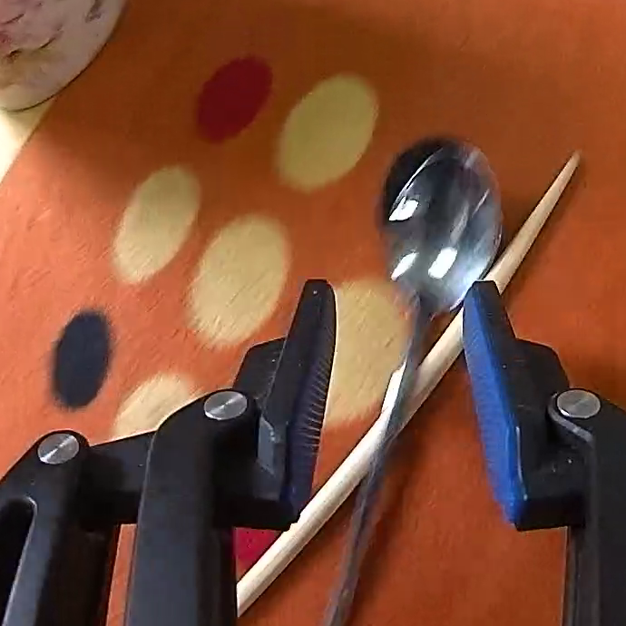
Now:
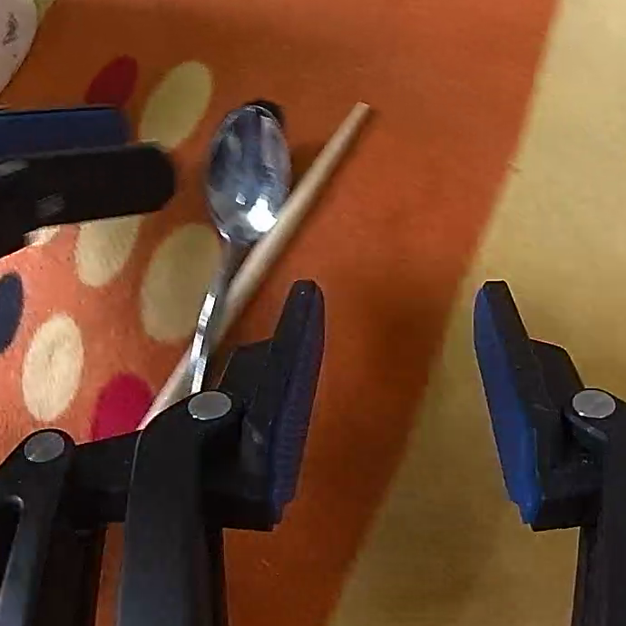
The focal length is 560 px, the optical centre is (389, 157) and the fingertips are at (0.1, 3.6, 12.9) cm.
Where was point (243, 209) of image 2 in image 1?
[444, 268]
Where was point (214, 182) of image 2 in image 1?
[402, 235]
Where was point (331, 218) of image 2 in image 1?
[544, 287]
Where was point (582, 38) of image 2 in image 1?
out of view
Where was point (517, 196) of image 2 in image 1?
out of view
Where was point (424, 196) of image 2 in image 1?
out of view
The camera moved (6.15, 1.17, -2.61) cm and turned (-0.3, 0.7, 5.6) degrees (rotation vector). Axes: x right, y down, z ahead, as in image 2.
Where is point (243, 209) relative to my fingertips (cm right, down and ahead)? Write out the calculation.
Match in image 1: (444, 268)
Lens distortion: small
Without the rotation = (444, 268) rotated by (0.3, -0.7, -5.6) degrees = (447, 259)
Shift in x = 447 − 243 = 204 px
Pixels from centre = 447 − 389 = 58 px
Depth = (focal length × move right − pixels from centre × move ahead) / shift = (560 × 6.15 − 58 × (-2.61)) / 204 = (3444 − (-151.38)) / 204 = 3595.38 / 204 = 17.6 cm
Right of the camera = (x − centre x) × depth / focal length = (243 − 389) × 17.6 / 560 = -4.6 cm
Down from the camera = (y − centre y) × depth / focal length = (209 − 157) × 17.6 / 560 = 1.6 cm
Offset = (right, down, depth) − fingertips = (-4.6, 1.6, 17.6) − (0.1, 3.6, 12.9) = (-4.7, -2.0, 4.7) cm
Would the fingertips close on that exact spot? no
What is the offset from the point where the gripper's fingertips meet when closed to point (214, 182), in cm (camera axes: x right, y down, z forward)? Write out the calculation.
Match in image 1: (402, 235)
Lens distortion: small
Without the rotation = (402, 235) rotated by (0.3, -0.7, -5.6) degrees = (403, 231)
Shift in x = 403 − 214 = 189 px
Pixels from centre = 403 − 389 = 14 px
Depth = (focal length × move right − pixels from centre × move ahead) / shift = (560 × 6.15 − 14 × (-2.61)) / 189 = (3444 − (-36.54)) / 189 = 3480.54 / 189 = 18.4 cm
Right of the camera ≈ -5.9 cm
Down from the camera ≈ 0.9 cm
Offset = (right, down, depth) − fingertips = (-5.9, 0.9, 18.4) − (0.1, 3.6, 12.9) = (-6.0, -2.7, 5.5) cm
Would the fingertips close on that exact spot? no
